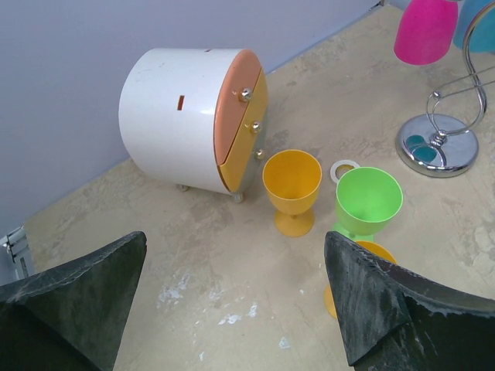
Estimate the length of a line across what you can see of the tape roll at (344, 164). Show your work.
Physical size ≈ 5.7 cm
Edges: (330, 176), (352, 160)
Size in the image = √((352 − 330)² + (176 − 160)²) = 27 px
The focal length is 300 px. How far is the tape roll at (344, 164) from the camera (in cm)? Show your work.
Depth = focal length × physical size / size in the image = 300 × 5.7 / 27 = 63.3 cm
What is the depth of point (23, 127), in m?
0.543
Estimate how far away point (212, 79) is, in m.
0.422
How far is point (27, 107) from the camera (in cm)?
52.6
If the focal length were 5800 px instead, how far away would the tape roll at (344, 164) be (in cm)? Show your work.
Depth = focal length × physical size / size in the image = 5800 × 5.7 / 27 = 1224.4 cm
